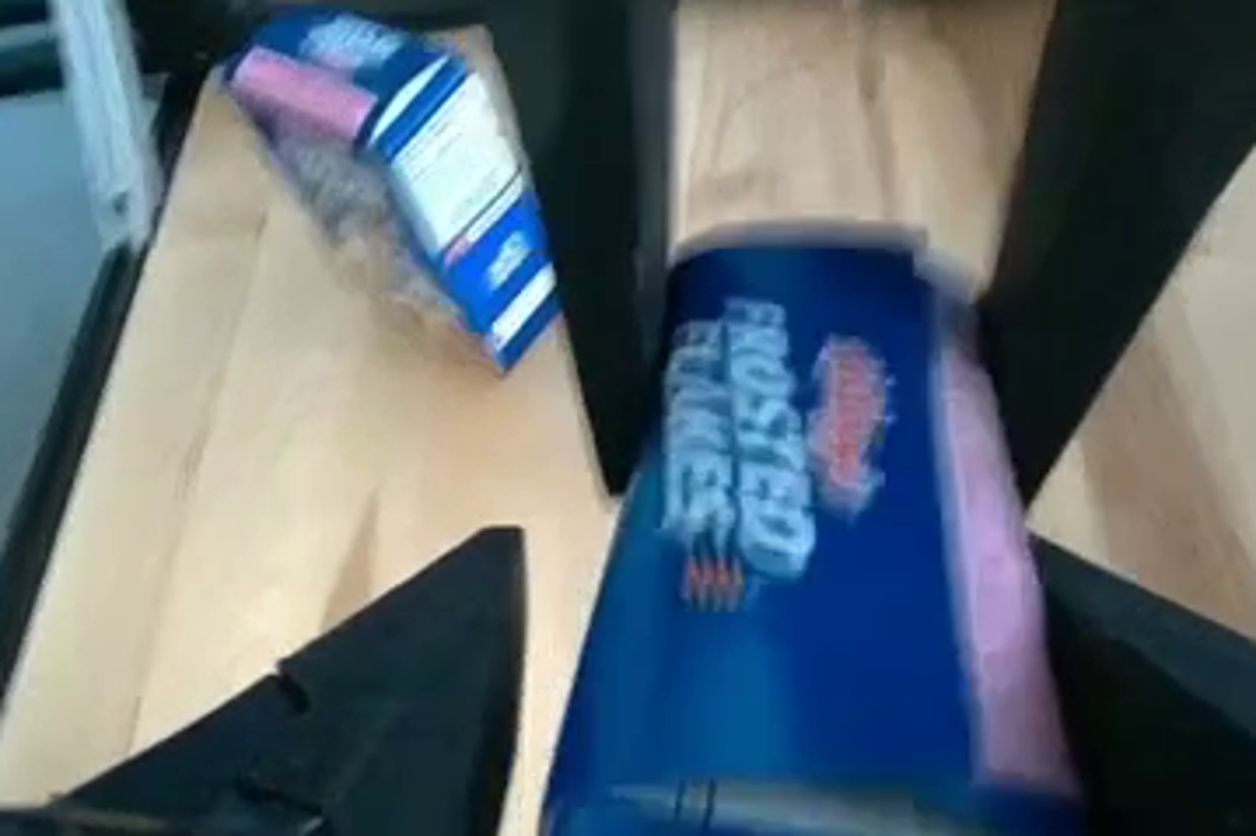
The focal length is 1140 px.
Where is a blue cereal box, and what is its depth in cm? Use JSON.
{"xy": [365, 99], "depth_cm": 32.4}
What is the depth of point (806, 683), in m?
0.081
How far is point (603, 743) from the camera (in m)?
0.081
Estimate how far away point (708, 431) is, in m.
0.098
